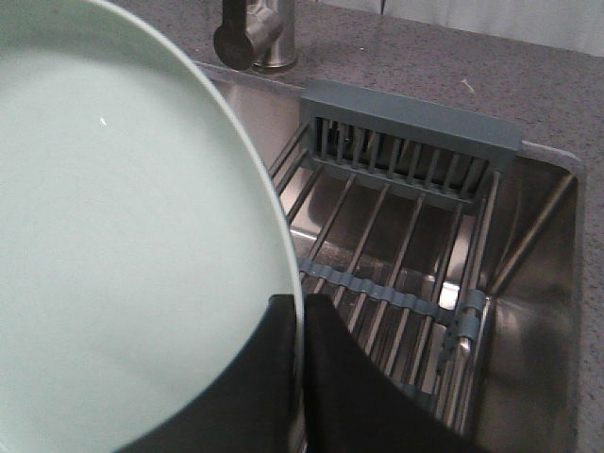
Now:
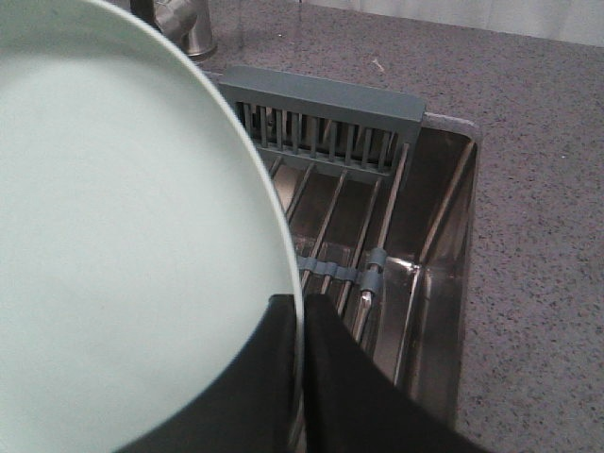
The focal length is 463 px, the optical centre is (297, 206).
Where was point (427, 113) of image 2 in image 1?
[524, 142]
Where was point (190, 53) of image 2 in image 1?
[271, 64]
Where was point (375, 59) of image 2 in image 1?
[464, 79]
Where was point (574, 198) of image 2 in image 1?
out of view
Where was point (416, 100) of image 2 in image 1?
[515, 128]
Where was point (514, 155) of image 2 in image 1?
out of view
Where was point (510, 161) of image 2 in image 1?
out of view
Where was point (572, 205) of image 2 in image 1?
out of view
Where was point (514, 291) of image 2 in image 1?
out of view
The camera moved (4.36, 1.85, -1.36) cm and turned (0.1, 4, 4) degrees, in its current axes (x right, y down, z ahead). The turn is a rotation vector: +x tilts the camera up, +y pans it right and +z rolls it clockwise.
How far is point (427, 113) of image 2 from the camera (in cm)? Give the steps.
Match in image 1: (524, 142)
Lens distortion: small
Without the rotation = (524, 142) rotated by (-0.1, -4, -4) degrees = (480, 131)
Disparity in x = 480 - 427 = 53 px
Pixels from centre = 480 - 297 = 183 px
Depth = (focal length * move right - pixels from centre * move ahead) / disparity = (463 * 4.36 - 183 * (-1.36)) / 53 = (2018.68 - (-248.88)) / 53 = 2267.56 / 53 = 42.8 cm
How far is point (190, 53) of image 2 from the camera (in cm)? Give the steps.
Match in image 1: (271, 64)
Lens distortion: small
Without the rotation = (271, 64) rotated by (-0.1, -4, -4) degrees = (229, 67)
Disparity in x = 229 - 190 = 39 px
Pixels from centre = 229 - 297 = -68 px
Depth = (focal length * move right - pixels from centre * move ahead) / disparity = (463 * 4.36 - (-68) * (-1.36)) / 39 = (2018.68 - 92.48) / 39 = 1926.2 / 39 = 49.4 cm
